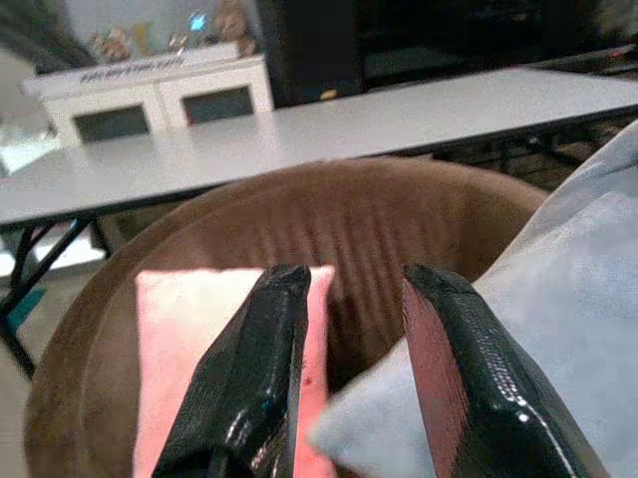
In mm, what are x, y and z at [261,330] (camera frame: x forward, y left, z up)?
(69, 11, -15)

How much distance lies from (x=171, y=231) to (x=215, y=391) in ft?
2.118

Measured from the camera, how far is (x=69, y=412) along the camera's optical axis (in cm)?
49.1

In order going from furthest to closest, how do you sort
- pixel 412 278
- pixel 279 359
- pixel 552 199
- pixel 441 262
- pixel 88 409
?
pixel 441 262, pixel 88 409, pixel 552 199, pixel 412 278, pixel 279 359

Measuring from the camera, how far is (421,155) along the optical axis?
834 millimetres

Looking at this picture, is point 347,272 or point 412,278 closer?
point 412,278

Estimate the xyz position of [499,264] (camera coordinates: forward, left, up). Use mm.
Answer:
(223, -97, -14)

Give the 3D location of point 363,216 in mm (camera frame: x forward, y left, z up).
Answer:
(686, -67, 38)

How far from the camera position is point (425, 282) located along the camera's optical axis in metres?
0.087

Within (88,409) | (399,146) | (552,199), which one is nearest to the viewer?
(552,199)

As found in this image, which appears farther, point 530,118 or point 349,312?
point 530,118

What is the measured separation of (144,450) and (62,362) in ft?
0.551

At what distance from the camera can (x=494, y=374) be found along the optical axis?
0.201ft

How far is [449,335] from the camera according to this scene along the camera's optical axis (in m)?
0.069

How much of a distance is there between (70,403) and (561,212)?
562 millimetres

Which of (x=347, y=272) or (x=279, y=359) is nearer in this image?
(x=279, y=359)

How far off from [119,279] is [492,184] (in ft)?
1.995

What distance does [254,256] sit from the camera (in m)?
0.670

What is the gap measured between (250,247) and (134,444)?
31.7 cm

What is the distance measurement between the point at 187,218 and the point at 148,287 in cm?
15.9

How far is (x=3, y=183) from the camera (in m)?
1.028

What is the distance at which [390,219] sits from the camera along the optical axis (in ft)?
2.234

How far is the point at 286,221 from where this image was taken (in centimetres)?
68.5
